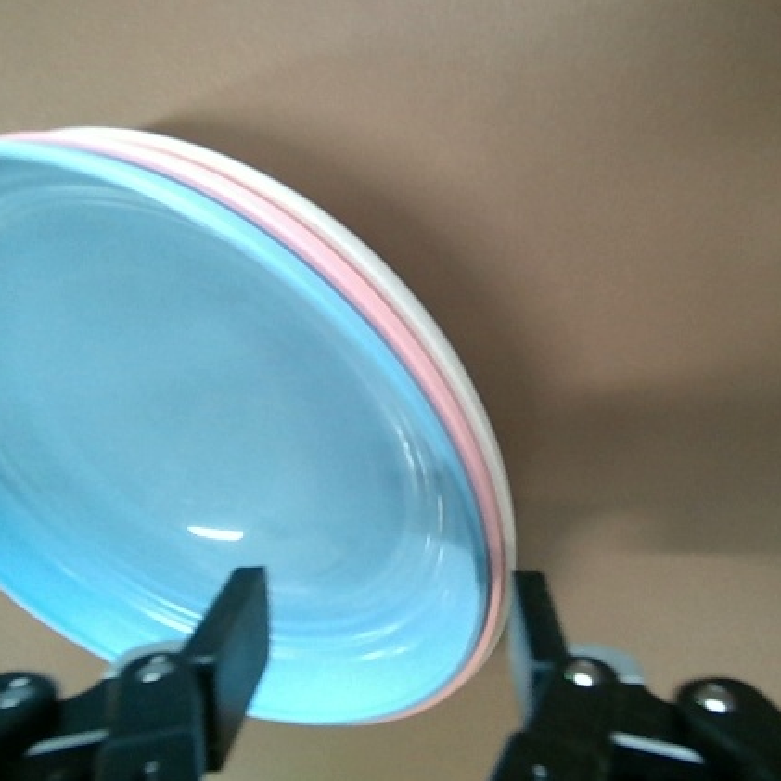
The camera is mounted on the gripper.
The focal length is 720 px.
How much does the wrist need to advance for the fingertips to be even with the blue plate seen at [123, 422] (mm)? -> Along the gripper's pointing direction, the blue plate seen at [123, 422] lies ahead of the fingertips by 49 millimetres.
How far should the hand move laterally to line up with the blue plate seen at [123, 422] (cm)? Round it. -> Measured left/right from the fingertips, the blue plate seen at [123, 422] sits 8 centimetres to the left.
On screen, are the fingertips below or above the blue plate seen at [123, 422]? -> The fingertips appear below the blue plate seen at [123, 422] in the photo.
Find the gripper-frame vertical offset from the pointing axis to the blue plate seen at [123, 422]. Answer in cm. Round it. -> For the arm to point straight at the blue plate seen at [123, 422], its up/down shift in the gripper's frame is 3 centimetres up.
